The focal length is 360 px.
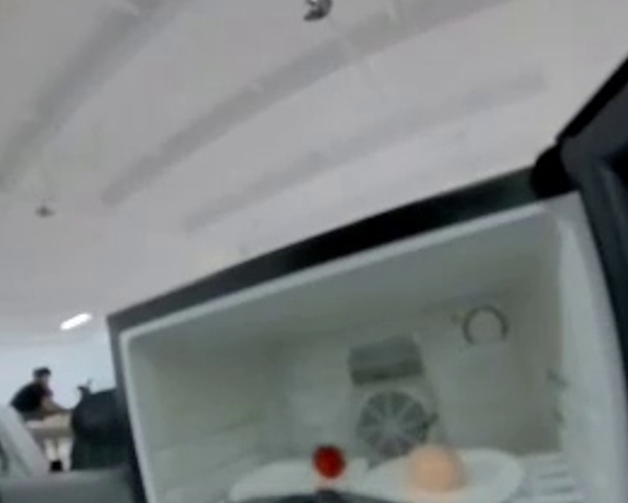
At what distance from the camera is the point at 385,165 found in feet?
11.707

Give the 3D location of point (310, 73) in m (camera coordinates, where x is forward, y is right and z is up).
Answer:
(3.008, -0.028, 1.505)

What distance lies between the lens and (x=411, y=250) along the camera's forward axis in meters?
0.205

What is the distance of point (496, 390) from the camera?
0.340m

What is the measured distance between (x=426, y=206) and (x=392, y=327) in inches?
9.07

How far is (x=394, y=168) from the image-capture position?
11.557 ft

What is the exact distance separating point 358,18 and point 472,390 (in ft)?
9.704

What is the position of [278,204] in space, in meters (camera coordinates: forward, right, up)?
(3.822, -0.363, 0.497)

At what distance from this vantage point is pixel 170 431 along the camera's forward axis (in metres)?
0.311

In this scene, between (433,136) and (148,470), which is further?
(433,136)

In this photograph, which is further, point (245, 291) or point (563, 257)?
point (245, 291)

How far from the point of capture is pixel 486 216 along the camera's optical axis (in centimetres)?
18.9

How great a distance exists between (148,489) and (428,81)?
3513 millimetres

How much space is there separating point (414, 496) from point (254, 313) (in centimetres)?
21.2

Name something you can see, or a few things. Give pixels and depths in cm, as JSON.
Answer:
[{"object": "egg plate", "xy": [467, 496], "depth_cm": 24.6}]

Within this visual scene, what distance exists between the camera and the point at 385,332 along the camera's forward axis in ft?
1.334

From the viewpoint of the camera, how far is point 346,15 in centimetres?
255.5

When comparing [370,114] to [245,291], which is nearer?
[245,291]
